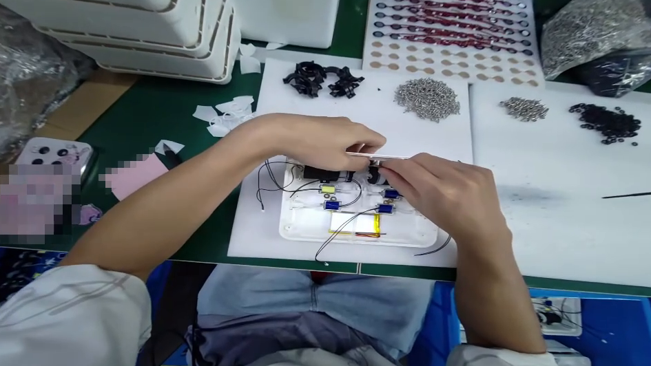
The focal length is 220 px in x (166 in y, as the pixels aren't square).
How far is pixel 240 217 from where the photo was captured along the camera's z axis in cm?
26.0

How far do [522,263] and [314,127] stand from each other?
1.136 feet

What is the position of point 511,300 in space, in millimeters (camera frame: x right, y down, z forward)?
(200, 168, 228)

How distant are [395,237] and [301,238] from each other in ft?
0.374

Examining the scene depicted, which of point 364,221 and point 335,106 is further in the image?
point 335,106

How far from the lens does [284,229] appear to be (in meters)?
0.245

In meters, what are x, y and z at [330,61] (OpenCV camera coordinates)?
(0.008, -0.253, 0.352)

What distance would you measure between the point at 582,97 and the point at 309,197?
1.583ft

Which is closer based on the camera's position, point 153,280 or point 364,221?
point 364,221

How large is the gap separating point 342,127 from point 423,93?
21.6 cm

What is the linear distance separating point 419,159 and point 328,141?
0.089m

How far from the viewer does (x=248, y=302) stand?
34.6cm

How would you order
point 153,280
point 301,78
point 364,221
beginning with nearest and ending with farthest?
point 364,221 → point 301,78 → point 153,280

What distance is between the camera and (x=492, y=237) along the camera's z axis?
0.676 feet

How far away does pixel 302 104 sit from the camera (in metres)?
0.313

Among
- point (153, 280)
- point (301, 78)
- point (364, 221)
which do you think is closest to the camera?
point (364, 221)

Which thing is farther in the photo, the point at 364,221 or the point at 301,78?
the point at 301,78

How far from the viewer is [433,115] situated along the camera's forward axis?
32.5 cm

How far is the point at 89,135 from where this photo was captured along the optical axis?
29.2 centimetres

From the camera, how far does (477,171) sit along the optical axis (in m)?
0.195

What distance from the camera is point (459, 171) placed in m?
0.188

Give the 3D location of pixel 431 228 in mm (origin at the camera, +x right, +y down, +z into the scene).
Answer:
(129, 75, 263)

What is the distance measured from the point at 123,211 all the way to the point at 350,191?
0.227 metres
